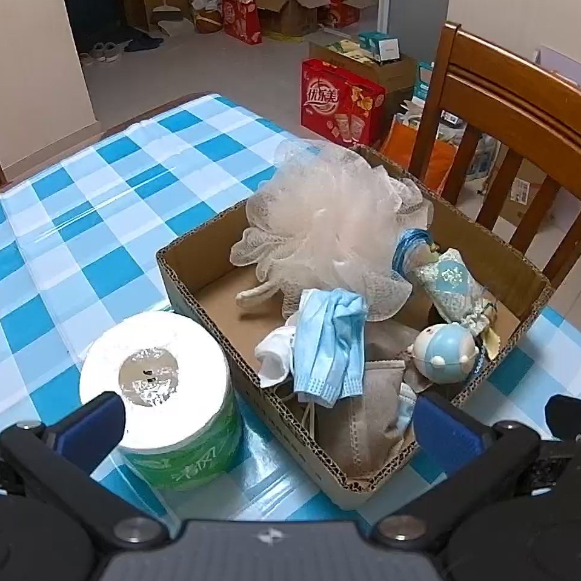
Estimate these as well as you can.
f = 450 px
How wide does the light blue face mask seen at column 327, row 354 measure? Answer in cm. Best guess: 5.0 cm.
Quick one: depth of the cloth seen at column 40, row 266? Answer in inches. 18.9 in from the camera.
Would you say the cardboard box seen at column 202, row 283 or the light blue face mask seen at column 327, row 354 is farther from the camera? The cardboard box is further away.
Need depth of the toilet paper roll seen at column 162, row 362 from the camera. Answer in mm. 282 mm or so.
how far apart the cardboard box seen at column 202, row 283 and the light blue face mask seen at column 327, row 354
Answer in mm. approx 175 mm
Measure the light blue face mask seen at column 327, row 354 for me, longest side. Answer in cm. I make the light blue face mask seen at column 327, row 354 about 8.0 cm.
